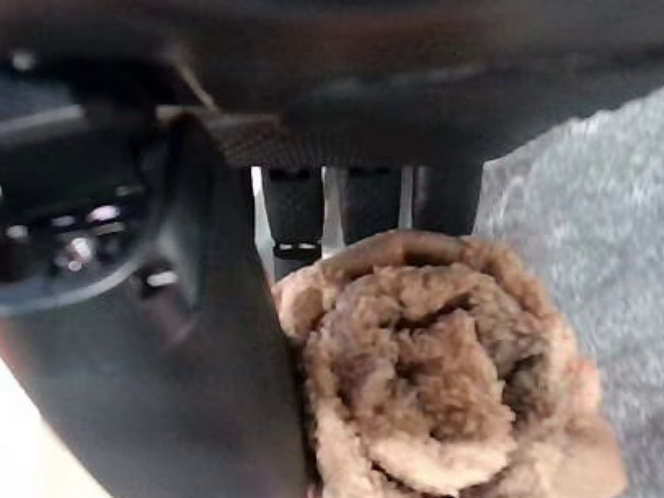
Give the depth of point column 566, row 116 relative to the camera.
7 cm

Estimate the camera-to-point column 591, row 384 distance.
9 cm

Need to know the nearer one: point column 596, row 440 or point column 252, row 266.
Point column 252, row 266

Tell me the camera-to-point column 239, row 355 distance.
7 cm

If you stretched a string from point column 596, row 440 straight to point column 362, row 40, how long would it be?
8 cm

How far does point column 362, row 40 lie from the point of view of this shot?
5 cm

